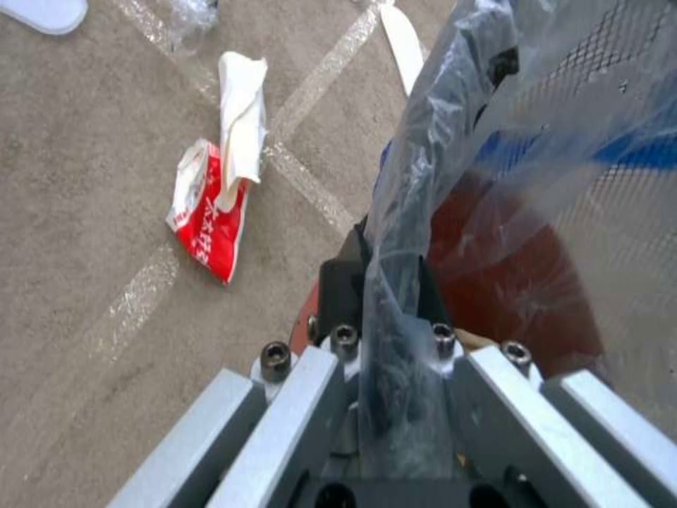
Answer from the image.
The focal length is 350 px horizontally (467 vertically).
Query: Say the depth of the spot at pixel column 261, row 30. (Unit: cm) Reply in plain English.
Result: Seen from the camera, the spot at pixel column 261, row 30 lies at a depth of 68.7 centimeters.
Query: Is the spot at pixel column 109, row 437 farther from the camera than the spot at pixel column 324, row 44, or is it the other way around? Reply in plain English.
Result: Of the spot at pixel column 109, row 437 and the spot at pixel column 324, row 44, the more distant from the viewpoint is the spot at pixel column 324, row 44.
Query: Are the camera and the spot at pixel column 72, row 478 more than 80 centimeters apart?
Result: No.
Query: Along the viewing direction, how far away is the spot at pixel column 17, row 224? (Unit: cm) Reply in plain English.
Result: Looking through the camera, the spot at pixel column 17, row 224 is about 40.1 centimeters away.
